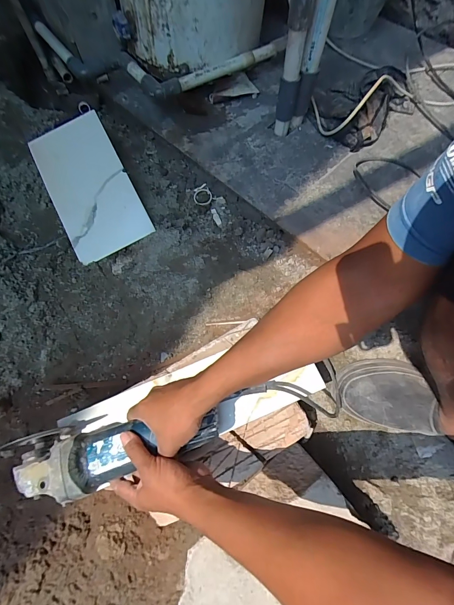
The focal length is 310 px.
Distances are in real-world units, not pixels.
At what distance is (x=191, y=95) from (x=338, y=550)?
87.9 centimetres

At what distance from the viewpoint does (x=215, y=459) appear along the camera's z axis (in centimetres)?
46.4

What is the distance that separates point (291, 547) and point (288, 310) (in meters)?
0.208

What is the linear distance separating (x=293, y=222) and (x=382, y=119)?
365 mm

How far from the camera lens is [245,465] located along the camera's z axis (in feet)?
1.504

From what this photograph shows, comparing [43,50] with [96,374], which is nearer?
[96,374]

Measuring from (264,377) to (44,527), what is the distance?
1.545 feet

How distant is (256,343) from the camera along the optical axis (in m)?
0.352

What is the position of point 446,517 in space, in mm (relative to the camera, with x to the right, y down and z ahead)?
(339, 331, 494)

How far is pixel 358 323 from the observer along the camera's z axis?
0.322 meters

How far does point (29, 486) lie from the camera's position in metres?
0.389

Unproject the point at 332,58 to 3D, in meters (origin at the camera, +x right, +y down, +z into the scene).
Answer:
(0.292, -0.680, 0.840)

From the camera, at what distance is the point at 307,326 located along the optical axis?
327 millimetres

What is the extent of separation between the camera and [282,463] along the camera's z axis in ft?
1.630

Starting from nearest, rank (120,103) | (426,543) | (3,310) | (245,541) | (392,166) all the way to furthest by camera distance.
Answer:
(245,541) → (426,543) → (3,310) → (392,166) → (120,103)

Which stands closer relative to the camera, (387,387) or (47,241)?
(387,387)

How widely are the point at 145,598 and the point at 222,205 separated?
711mm

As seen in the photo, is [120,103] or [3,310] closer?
[3,310]

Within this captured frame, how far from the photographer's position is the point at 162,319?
611 mm

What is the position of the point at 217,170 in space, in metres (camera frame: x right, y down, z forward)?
(-0.020, -0.298, 0.686)

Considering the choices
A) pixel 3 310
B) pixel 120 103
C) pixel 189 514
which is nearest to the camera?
pixel 189 514

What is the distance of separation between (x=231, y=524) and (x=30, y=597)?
42.9cm

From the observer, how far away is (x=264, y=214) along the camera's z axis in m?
0.643
